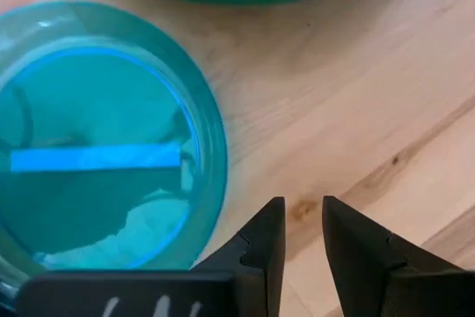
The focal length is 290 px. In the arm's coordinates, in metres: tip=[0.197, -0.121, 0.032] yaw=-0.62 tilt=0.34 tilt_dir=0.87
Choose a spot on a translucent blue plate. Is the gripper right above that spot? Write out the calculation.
Translucent blue plate: at (109, 162)
Where the gripper would land: (292, 196)
Error right in the picture: about -0.097 m
Error up in the picture: about 0.018 m
Picture right, in the arm's axes = (cos(yaw), sin(yaw)) = (cos(-0.62), sin(-0.62)) = (0.814, -0.581)
Picture up, in the arm's axes = (-sin(yaw), cos(yaw)) = (0.581, 0.814)
Move = error right * picture right + error up * picture up = -0.097 * (0.814, -0.581) + 0.018 * (0.581, 0.814) = (-0.069, 0.071) m
Goal = tip + move = (0.197, -0.121) + (-0.069, 0.071) = (0.128, -0.050) m
Distance to move = sqrt((-0.069)^2 + 0.071^2) = 0.099 m
Lined up (within 0.02 m)? 0.099 >= 0.02, so no
